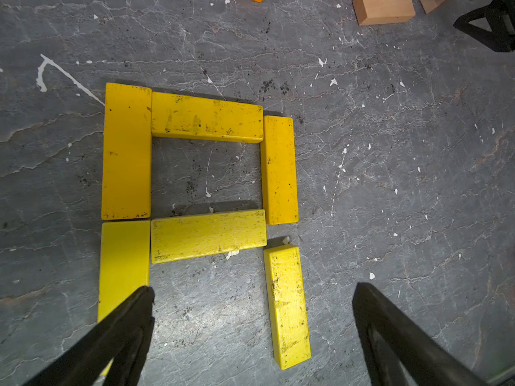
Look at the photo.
Tell me how wide the yellow block is.
Answer:
1.3 inches
I'm trying to tell which is farther from the camera, the yellow block or the tan block.
Answer:
the tan block
How long is the yellow block at its longest point?
Answer:
3.5 inches
Estimate the distance that separates the tan block at (384,7) and the yellow block at (207,117).
Answer:
10.2 inches
